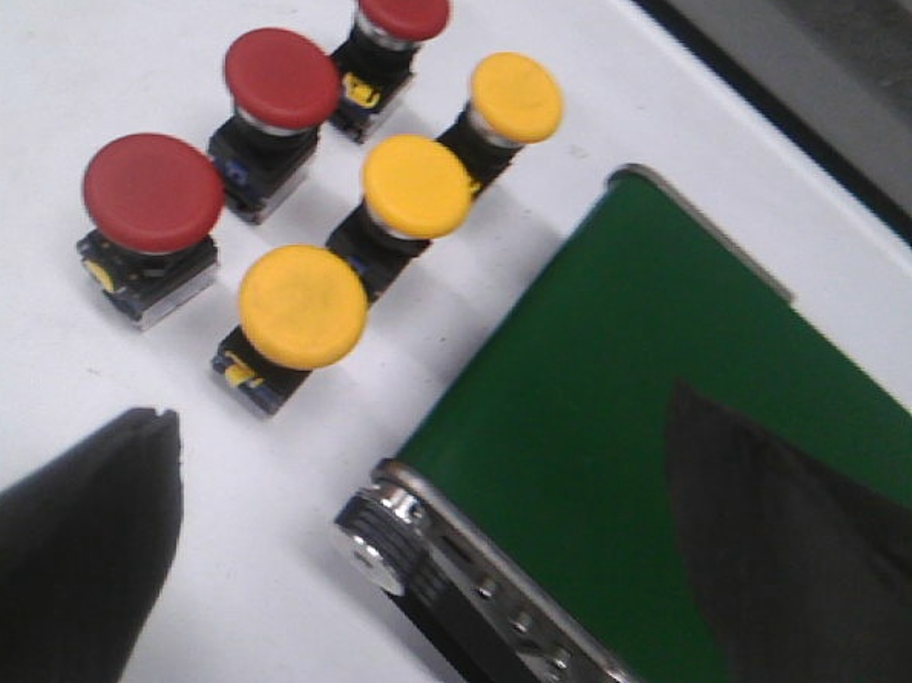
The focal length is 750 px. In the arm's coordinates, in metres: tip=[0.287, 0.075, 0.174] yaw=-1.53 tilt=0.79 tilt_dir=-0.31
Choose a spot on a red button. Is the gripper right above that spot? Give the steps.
Red button: pixel (154, 189)
Where the gripper would land: (249, 540)
Offset right in the picture ≈ -0.048 m
Offset up in the picture ≈ 0.092 m
Picture right, in the arm's axes = (cos(yaw), sin(yaw)) = (cos(-1.53), sin(-1.53)) = (0.041, -0.999)
Picture up, in the arm's axes = (-sin(yaw), cos(yaw)) = (0.999, 0.041)
Move = offset right × picture right + offset up × picture up = -0.048 × (0.041, -0.999) + 0.092 × (0.999, 0.041) = (0.090, 0.052) m
Goal = tip + move = (0.287, 0.075) + (0.090, 0.052) = (0.377, 0.127) m
Distance to move = √(0.090² + 0.052²) = 0.104 m
Lined up (within 0.02 m)? 0.104 ≥ 0.02, so no
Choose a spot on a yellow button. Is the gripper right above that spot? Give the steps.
Yellow button: pixel (304, 299)
Where the gripper would land: (249, 540)
Offset right in the picture ≈ -0.002 m
Offset up in the picture ≈ 0.064 m
Picture right, in the arm's axes = (cos(yaw), sin(yaw)) = (cos(-1.53), sin(-1.53)) = (0.041, -0.999)
Picture up, in the arm's axes = (-sin(yaw), cos(yaw)) = (0.999, 0.041)
Move = offset right × picture right + offset up × picture up = -0.002 × (0.041, -0.999) + 0.064 × (0.999, 0.041) = (0.064, 0.005) m
Goal = tip + move = (0.287, 0.075) + (0.064, 0.005) = (0.351, 0.080) m
Distance to move = √(0.064² + 0.005²) = 0.064 m
Lined up (within 0.02 m)? 0.064 ≥ 0.02, so no
